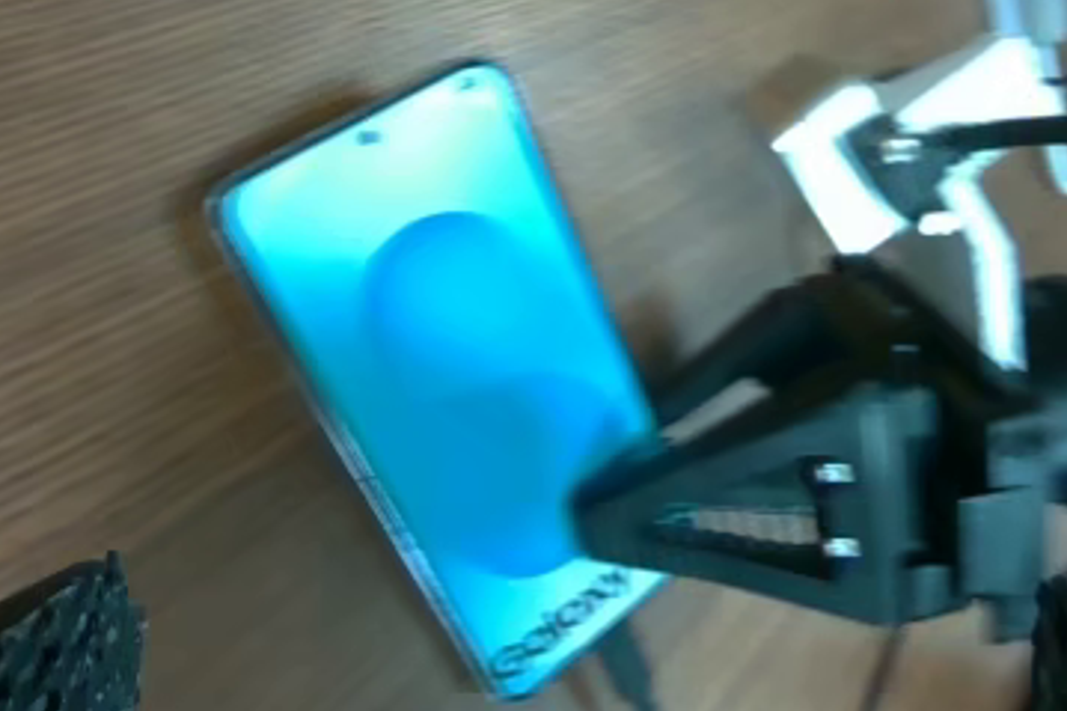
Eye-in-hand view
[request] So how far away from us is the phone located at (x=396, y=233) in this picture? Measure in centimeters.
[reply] Maybe 20 centimeters.
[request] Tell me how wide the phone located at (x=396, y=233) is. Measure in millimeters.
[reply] About 69 millimeters, judging by the image.
